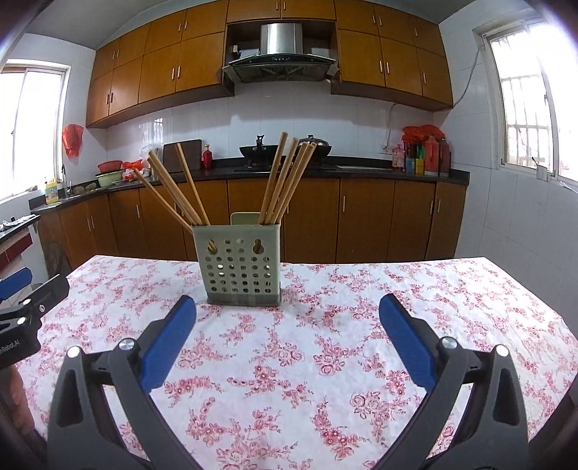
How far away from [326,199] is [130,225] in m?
1.595

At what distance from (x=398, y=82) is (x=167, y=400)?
83.59 inches

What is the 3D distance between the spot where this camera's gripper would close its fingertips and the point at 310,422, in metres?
0.157

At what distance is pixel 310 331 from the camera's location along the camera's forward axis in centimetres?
30.1

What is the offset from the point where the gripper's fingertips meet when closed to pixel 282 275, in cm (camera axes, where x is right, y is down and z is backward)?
(-1.2, 4.5, -32.3)

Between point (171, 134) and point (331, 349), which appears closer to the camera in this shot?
point (331, 349)

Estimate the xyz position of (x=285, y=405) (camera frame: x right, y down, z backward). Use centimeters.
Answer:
(-0.3, 18.0, -18.7)

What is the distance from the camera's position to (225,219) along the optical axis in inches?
59.67

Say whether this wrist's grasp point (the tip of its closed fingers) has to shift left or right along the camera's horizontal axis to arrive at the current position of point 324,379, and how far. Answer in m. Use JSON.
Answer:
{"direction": "right", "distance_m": 0.042}

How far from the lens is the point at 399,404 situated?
6.69 inches

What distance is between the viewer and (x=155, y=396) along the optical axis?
0.561 feet

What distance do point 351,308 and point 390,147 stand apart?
2.003 meters

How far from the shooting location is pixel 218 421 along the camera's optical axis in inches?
6.31

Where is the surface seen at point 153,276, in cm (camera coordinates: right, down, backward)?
(-29.7, 9.0, -41.9)

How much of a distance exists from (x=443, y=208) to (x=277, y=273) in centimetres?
172.6

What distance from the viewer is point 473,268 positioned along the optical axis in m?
0.443

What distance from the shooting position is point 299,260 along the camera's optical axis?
1.634 meters

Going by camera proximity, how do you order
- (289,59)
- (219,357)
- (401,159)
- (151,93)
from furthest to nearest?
(401,159)
(151,93)
(289,59)
(219,357)

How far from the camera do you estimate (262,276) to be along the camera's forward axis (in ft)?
1.112

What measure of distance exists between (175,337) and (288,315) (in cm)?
26.9

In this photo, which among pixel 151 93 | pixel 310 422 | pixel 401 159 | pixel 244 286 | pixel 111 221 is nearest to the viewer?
pixel 310 422

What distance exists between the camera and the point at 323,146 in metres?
1.537

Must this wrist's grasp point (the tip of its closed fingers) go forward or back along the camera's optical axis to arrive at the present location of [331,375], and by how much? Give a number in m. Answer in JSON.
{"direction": "forward", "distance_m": 0.095}

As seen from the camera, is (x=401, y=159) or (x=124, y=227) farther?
(x=401, y=159)

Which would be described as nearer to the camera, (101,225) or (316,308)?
(316,308)

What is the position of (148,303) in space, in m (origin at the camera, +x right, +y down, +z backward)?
(-0.258, 0.124, -0.338)

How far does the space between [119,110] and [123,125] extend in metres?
0.490
